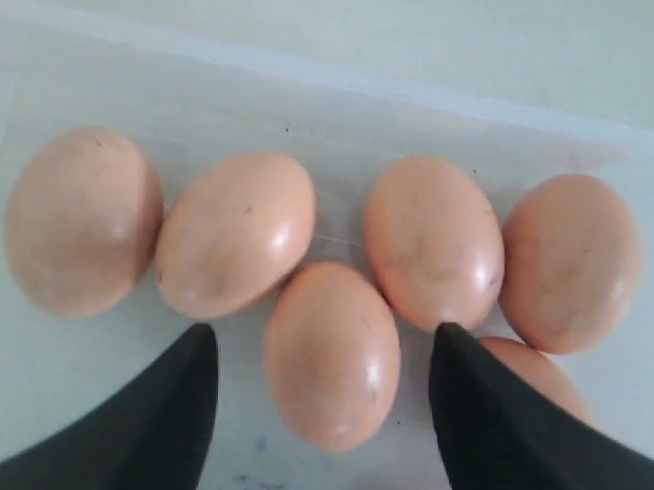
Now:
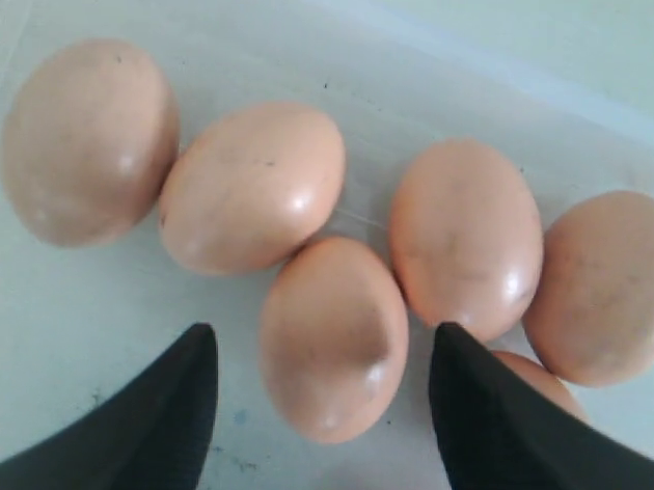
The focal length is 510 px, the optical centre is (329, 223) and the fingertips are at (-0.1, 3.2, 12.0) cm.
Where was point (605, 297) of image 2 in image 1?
[564, 271]
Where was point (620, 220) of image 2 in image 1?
[564, 201]
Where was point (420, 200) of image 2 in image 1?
[386, 217]
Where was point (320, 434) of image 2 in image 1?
[335, 444]
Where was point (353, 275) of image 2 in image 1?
[340, 293]
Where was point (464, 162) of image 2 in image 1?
[418, 177]
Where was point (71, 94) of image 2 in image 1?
[61, 182]
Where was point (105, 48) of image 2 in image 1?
[85, 135]
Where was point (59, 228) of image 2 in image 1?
[65, 301]
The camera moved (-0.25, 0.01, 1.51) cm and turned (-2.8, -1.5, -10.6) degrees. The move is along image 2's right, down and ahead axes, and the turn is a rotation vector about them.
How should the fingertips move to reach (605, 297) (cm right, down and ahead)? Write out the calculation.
In image 1: (564, 271)
Lens distortion: small
With the camera's turn undone = (564, 271) rotated by (2.8, 1.5, 10.6) degrees = (568, 290)
Disparity in x = 568 - 605 = -37 px
Pixels from centre = 568 - 329 = 239 px
Depth = (focal length * move right - pixels from centre * move ahead) / disparity = (510 * (-0.25) - 239 * 1.51) / (-37) = (-127.5 - 360.89) / (-37) = -488.39 / (-37) = 13.2 cm
Right of the camera = (x - centre x) * depth / focal length = (605 - 329) * 13.2 / 510 = 7.1 cm
Down from the camera = (y - centre y) * depth / focal length = (297 - 223) * 13.2 / 510 = 1.9 cm
From the fingertips = (right, down, depth) - fingertips = (7.1, 1.9, 13.2) - (-0.1, 3.2, 12.0) = (7.2, -1.3, 1.2) cm
Would the fingertips close on that exact spot? no
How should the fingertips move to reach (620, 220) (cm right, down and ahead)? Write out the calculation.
In image 1: (564, 201)
Lens distortion: small
With the camera's turn undone = (564, 201) rotated by (2.8, 1.5, 10.6) degrees = (583, 221)
Disparity in x = 583 - 620 = -37 px
Pixels from centre = 583 - 329 = 254 px
Depth = (focal length * move right - pixels from centre * move ahead) / disparity = (510 * (-0.25) - 254 * 1.51) / (-37) = (-127.5 - 383.54) / (-37) = -511.04 / (-37) = 13.8 cm
Right of the camera = (x - centre x) * depth / focal length = (620 - 329) * 13.8 / 510 = 7.9 cm
Down from the camera = (y - centre y) * depth / focal length = (220 - 223) * 13.8 / 510 = -0.1 cm
From the fingertips = (right, down, depth) - fingertips = (7.9, -0.1, 13.8) - (-0.1, 3.2, 12.0) = (8.0, -3.3, 1.8) cm
Would the fingertips close on that exact spot? no
